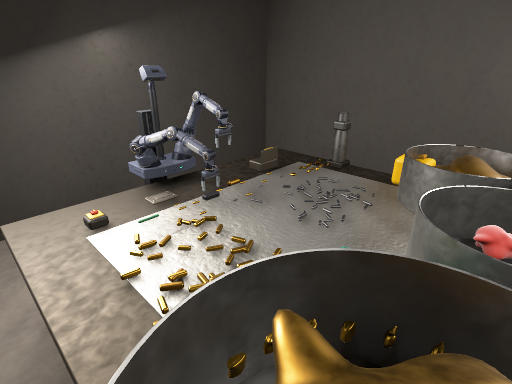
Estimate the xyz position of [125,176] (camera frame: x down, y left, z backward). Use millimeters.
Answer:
(-189, 1595, -3629)

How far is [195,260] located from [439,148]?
188.4 cm

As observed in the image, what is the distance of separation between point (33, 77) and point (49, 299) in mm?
2487

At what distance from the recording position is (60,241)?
156.8cm

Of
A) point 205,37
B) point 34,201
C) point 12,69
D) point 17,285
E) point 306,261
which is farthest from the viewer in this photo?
point 205,37

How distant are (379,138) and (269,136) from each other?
1936mm

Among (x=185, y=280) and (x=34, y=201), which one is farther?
(x=34, y=201)

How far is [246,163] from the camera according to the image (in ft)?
9.286

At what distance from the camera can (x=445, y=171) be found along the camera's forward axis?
160.5cm

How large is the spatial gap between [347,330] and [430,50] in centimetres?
353.7

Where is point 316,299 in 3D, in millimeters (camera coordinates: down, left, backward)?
(300, -169, -827)

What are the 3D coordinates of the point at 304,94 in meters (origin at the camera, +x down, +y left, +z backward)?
(-1.475, -0.734, -4.491)

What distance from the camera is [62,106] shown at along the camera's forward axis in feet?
9.734

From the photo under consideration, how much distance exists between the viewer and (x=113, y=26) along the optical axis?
10.171 feet

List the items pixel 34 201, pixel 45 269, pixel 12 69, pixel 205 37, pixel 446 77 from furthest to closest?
pixel 205 37 → pixel 446 77 → pixel 34 201 → pixel 12 69 → pixel 45 269

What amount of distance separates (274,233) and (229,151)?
3.300 metres

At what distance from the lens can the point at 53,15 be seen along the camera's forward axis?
272.7 centimetres

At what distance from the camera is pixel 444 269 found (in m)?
0.704

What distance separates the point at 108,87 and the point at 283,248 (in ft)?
9.313

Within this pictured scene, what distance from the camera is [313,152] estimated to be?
15.331 feet

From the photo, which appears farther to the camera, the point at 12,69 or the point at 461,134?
the point at 461,134

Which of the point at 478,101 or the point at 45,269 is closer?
the point at 45,269

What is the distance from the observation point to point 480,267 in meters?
0.862
